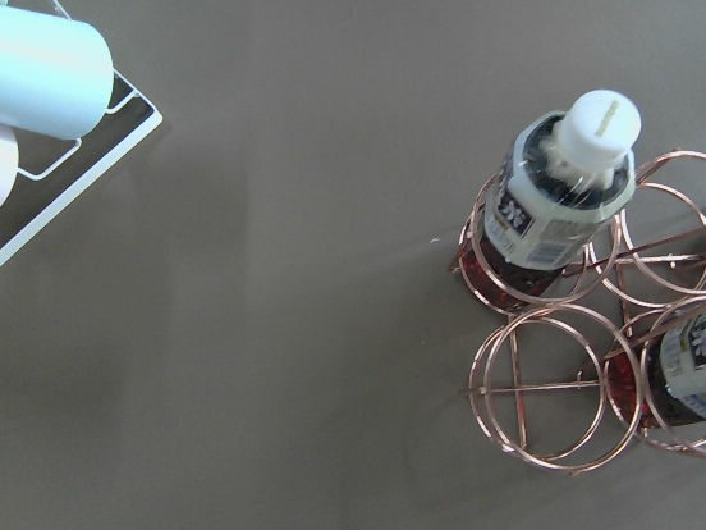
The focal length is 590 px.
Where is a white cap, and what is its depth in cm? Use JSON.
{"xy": [597, 131], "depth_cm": 24.5}
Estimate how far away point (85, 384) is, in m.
0.42
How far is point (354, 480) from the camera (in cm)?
40.7
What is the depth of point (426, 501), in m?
0.41
